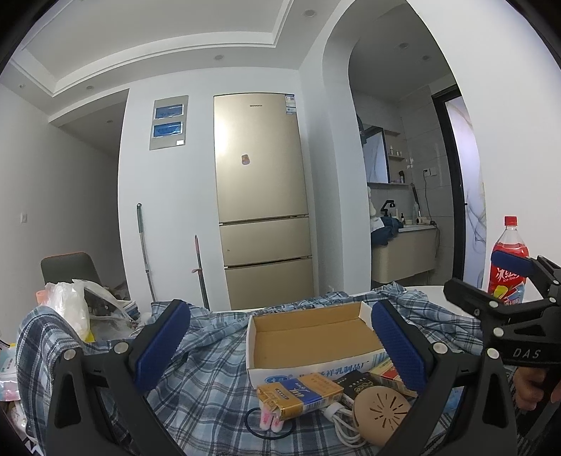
Input: What's the straight distance from the fridge near (262, 197) over to the spot at pixel (171, 245)?
Output: 0.89 metres.
Input: The spot at pixel (245, 282): less than 0.5 metres from camera?
Output: No.
Input: Depth to the plaid cloth near (211, 389), please.
Output: 0.23 metres.
Input: Please identify which of the fridge near (262, 197) and the spot at pixel (112, 317) is nearest the camera.
Output: The spot at pixel (112, 317).
Input: Estimate the camera's range to the spot at pixel (278, 294).
Output: 1.25 metres.
Input: Does the camera see the spot at pixel (360, 74) at a greater distance than the spot at pixel (301, 229)?
Output: Yes.
